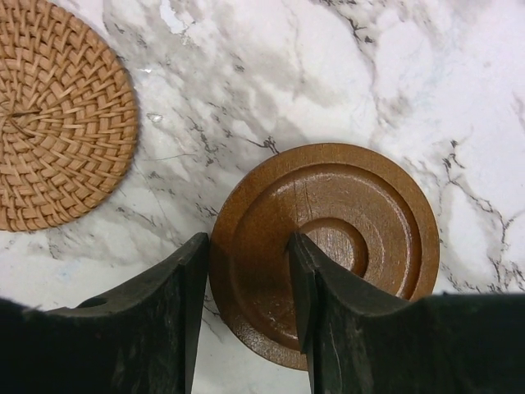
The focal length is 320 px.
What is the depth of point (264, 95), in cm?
14.8
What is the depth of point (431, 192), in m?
0.161
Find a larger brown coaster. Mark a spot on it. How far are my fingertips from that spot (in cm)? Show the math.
Where the fingertips would meet: pixel (249, 238), depth ≈ 14.9 cm
Larger brown coaster: pixel (340, 193), depth ≈ 14.9 cm
Forward = object depth − fingertip depth = 14.9 − 14.9 = 0.0 cm
Right of the fingertips ≈ 4.2 cm
Down from the fingertips ≈ -2.1 cm
Straight-line distance = √(forward² + right² + down²) = √(0.0² + 4.2² + (-2.1)²) = 4.7 cm
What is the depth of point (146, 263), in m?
0.153
